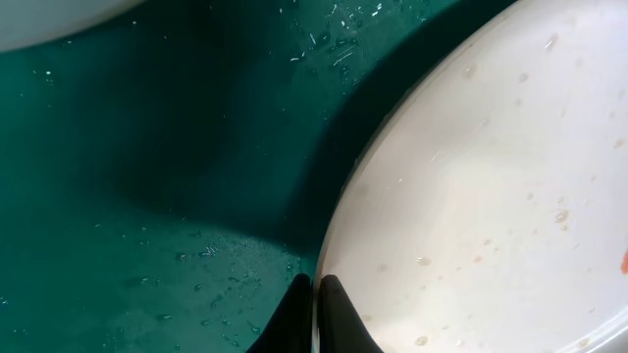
[INFO] point (174, 281) depth: 102 millimeters.
[INFO] point (293, 306) depth: 72 millimeters.
[INFO] point (202, 25) depth: 76 millimeters.
[INFO] point (230, 21) depth: 77 millimeters.
[INFO] point (487, 104) depth: 95 millimeters.
[INFO] point (152, 265) depth: 99 millimeters.
[INFO] distance point (230, 21) to point (202, 25): 7 millimeters.
